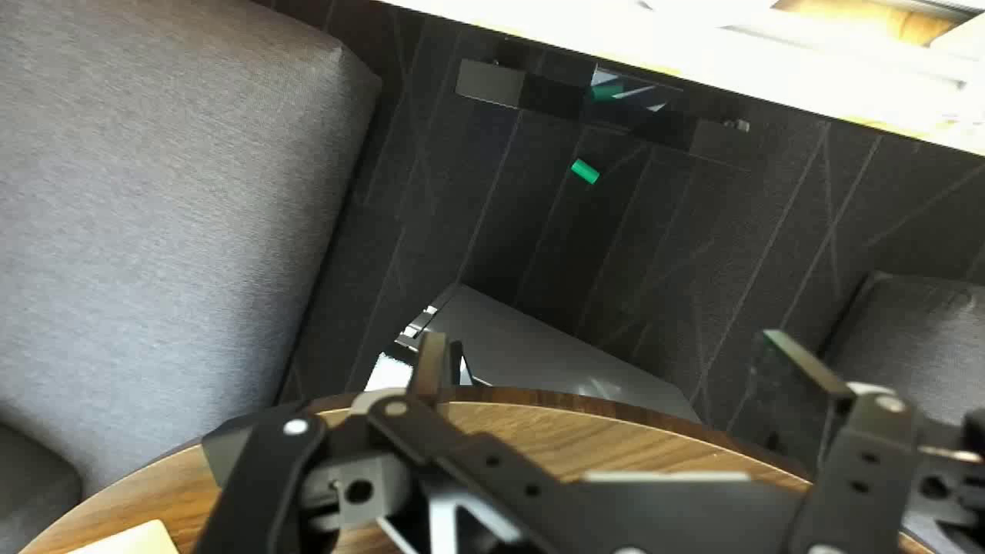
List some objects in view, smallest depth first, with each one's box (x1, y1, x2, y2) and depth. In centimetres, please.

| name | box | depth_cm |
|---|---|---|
| gray fabric sofa | [0, 0, 380, 552] | 92.0 |
| green cylinder | [571, 159, 600, 185] | 122.3 |

